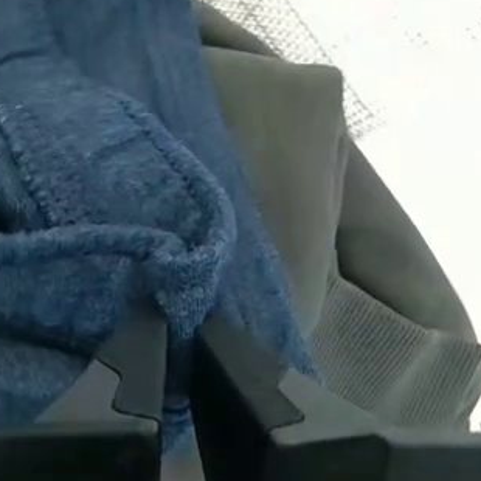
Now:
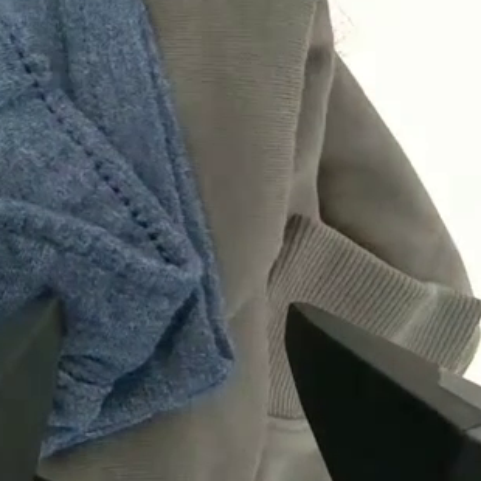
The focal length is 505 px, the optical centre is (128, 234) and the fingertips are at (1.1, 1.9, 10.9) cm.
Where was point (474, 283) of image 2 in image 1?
[476, 329]
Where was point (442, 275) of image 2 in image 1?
[447, 323]
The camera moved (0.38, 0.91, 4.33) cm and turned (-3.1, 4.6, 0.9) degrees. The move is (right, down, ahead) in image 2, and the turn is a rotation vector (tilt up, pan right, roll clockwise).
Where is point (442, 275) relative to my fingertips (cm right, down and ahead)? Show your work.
Match in image 1: (447, 323)
Lens distortion: small
With the camera's turn undone = (447, 323) rotated by (3.1, -4.6, -0.9) degrees = (392, 287)
Disparity in x = 392 − 442 = -50 px
Pixels from centre = 392 − 128 = 264 px
Depth = (focal length × move right − pixels from centre × move ahead) / disparity = (505 × 0.38 − 264 × 4.33) / (-50) = (191.9 − 1143.12) / (-50) = -951.22 / (-50) = 19.0 cm
Right of the camera = (x − centre x) × depth / focal length = (442 − 128) × 19.0 / 505 = 11.8 cm
Down from the camera = (y − centre y) × depth / focal length = (275 − 234) × 19.0 / 505 = 1.5 cm
Offset = (right, down, depth) − fingertips = (11.8, 1.5, 19.0) − (1.1, 1.9, 10.9) = (10.7, -0.4, 8.1) cm
If I closed now, would that point be between the fingertips? no
